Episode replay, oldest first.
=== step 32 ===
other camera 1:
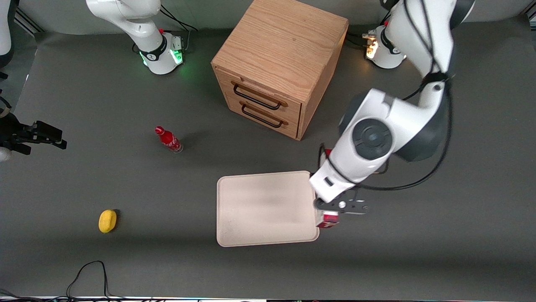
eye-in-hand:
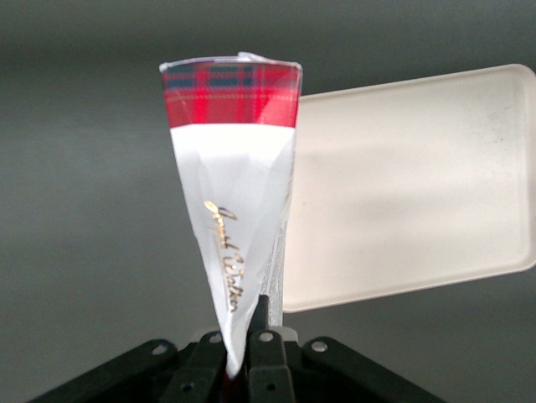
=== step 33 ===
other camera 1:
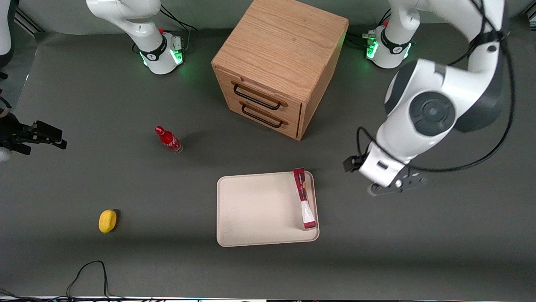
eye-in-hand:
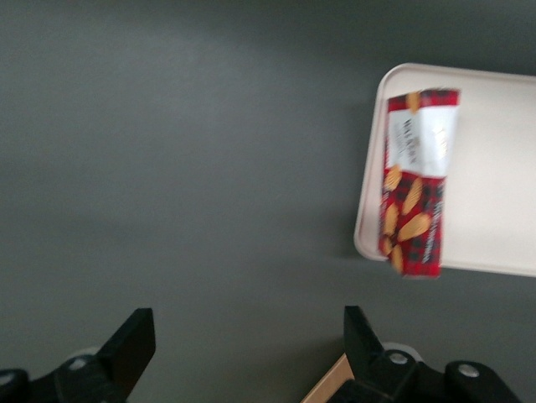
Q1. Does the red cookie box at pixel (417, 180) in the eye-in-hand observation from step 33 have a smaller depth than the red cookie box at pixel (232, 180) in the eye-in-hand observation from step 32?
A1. nope

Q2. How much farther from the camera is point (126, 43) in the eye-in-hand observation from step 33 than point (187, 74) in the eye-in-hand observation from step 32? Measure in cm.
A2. 33.8 centimeters

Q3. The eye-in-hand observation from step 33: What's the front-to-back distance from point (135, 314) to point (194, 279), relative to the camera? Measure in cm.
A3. 35.6 centimeters

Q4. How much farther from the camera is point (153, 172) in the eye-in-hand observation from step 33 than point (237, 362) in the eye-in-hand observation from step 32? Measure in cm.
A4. 35.8 centimeters

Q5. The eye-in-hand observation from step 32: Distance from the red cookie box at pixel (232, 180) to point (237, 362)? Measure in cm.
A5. 6.0 centimeters

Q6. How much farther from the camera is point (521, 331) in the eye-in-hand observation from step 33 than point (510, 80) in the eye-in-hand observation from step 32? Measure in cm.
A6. 9.9 centimeters

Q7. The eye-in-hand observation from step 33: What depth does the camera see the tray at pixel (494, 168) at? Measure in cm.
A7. 44.3 centimeters

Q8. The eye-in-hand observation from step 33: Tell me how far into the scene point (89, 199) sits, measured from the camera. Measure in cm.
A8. 47.4 centimeters

